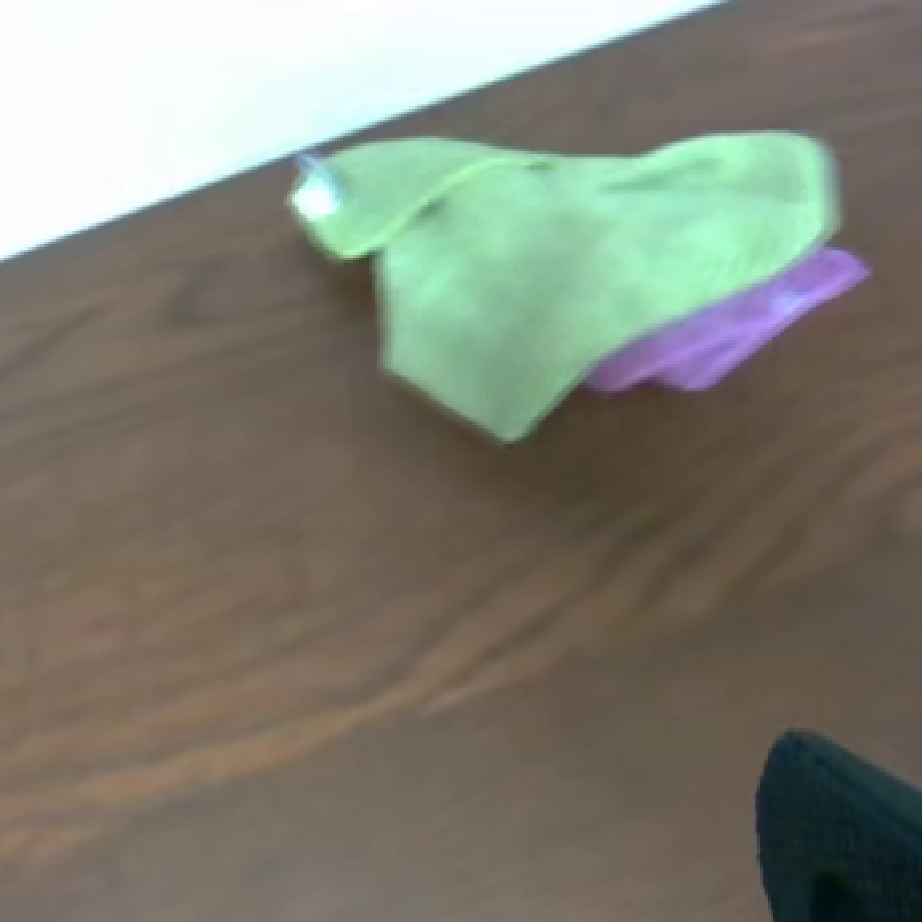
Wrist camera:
Q1. Is the cloth at pixel (546, 251) at a distance of less than 10 in from the tips of the gripper fingers?
A1. No

